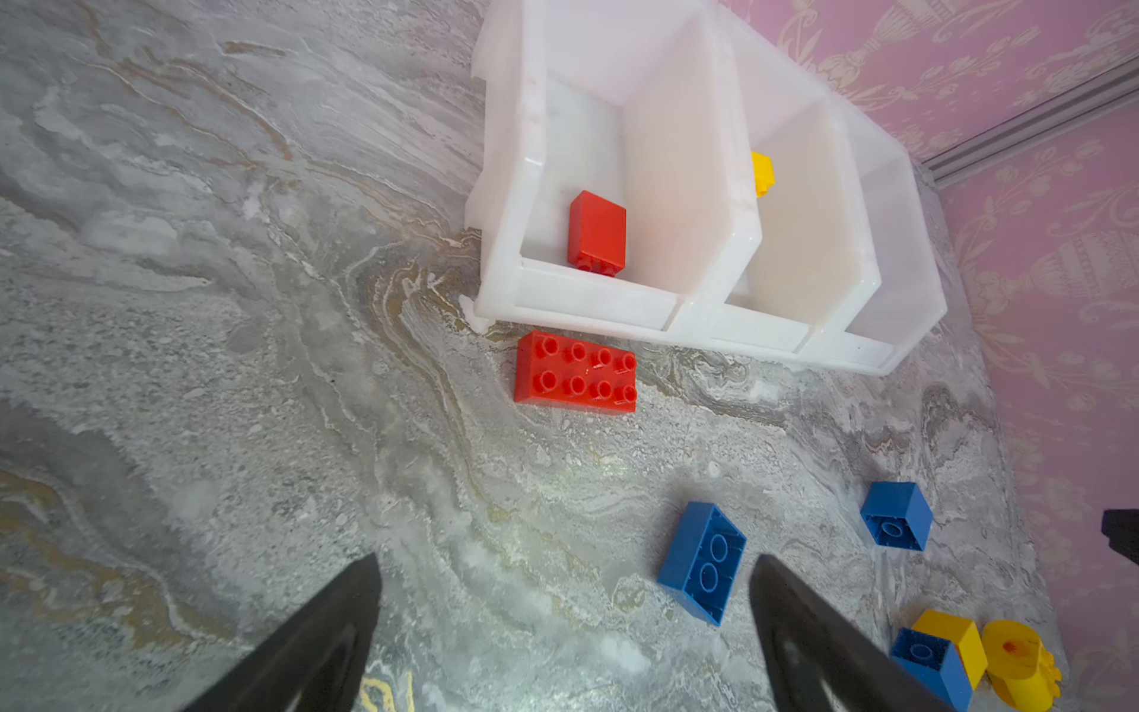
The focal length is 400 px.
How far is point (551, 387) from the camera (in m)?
0.190
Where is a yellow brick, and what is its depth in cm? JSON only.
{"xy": [939, 624], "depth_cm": 33.0}
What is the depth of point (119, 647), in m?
0.123
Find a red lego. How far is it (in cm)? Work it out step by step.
Pixel: (571, 374)
Opposite edges: (574, 408), (581, 341)
Size in pixels = sqrt((581 - 574)^2 + (408 - 341)^2) = 67 px
Real size ≈ 3.2 cm
Depth = focal length * real size / size in pixels = 400 * 3.2 / 67 = 19.1 cm
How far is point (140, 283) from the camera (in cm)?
14.3
